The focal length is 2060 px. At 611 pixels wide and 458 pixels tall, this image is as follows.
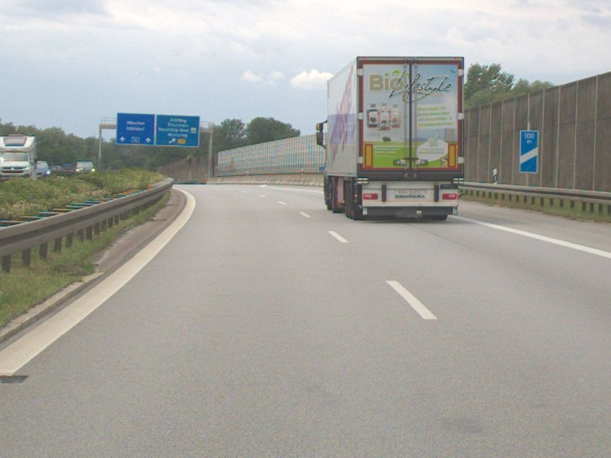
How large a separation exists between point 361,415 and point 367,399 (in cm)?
84

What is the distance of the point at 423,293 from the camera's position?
76.5 feet

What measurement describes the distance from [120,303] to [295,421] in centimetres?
992

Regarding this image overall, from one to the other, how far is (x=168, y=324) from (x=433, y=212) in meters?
30.2

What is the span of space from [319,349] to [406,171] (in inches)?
1258

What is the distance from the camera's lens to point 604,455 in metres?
10.6

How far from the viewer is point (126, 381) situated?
1408cm

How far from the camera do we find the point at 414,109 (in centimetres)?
4861

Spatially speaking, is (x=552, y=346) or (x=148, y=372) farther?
(x=552, y=346)

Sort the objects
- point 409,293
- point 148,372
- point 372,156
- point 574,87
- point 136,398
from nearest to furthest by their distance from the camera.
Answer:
1. point 136,398
2. point 148,372
3. point 409,293
4. point 372,156
5. point 574,87

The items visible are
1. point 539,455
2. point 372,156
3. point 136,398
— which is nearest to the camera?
point 539,455

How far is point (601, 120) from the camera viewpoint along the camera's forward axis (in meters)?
67.2

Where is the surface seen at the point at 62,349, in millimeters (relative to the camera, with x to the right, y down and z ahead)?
(-1929, 947, 16411)

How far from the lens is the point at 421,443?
36.6ft

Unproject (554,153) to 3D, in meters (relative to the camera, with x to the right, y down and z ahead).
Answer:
(8.86, -2.69, 73.42)

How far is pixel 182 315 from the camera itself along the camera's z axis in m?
19.9

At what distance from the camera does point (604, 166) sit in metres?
66.1

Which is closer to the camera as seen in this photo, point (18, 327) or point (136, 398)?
point (136, 398)

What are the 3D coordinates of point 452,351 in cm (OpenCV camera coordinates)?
(118, 97, 1653)

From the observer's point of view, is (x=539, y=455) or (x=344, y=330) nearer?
(x=539, y=455)

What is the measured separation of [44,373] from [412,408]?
3151 mm

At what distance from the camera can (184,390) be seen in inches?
537

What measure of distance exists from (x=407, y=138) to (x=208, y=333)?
1217 inches
